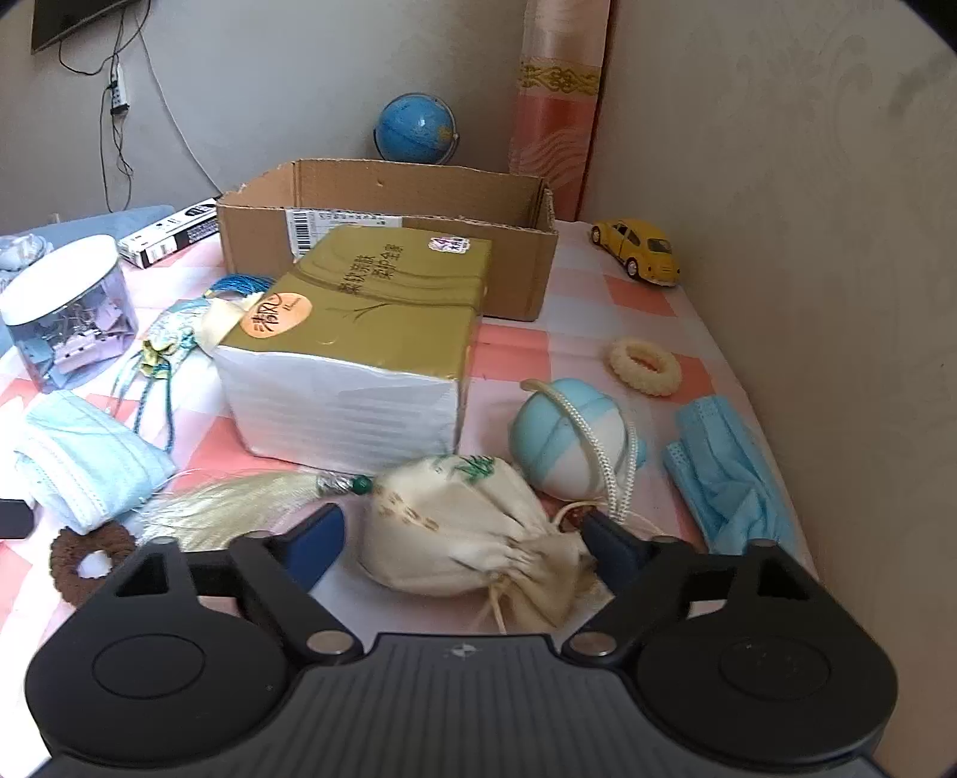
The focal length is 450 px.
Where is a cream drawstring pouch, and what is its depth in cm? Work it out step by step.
Position in the image: (453, 525)
Edges: (372, 495), (593, 580)
Size in the image = sqrt((593 - 372)^2 + (580 - 495)^2) = 237 px
Real size: about 6.9 cm
Depth = focal length * real size / size in the image = 450 * 6.9 / 237 = 13.1 cm
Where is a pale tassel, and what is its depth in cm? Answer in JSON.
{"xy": [204, 517], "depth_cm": 15.7}
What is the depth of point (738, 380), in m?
0.265
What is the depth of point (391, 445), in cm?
16.6
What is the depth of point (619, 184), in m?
0.576
